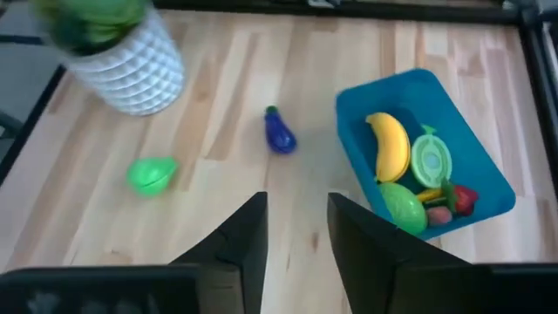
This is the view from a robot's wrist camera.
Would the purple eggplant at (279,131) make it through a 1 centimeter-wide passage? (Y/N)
N
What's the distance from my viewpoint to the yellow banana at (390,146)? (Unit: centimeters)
~34.6 centimeters
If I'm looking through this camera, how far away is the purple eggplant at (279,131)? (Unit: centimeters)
~36.7 centimeters
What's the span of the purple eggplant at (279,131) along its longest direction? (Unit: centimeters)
~6.3 centimeters
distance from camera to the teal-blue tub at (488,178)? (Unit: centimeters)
~29.9 centimeters
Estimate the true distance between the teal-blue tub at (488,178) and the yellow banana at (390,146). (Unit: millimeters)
~105 millimeters
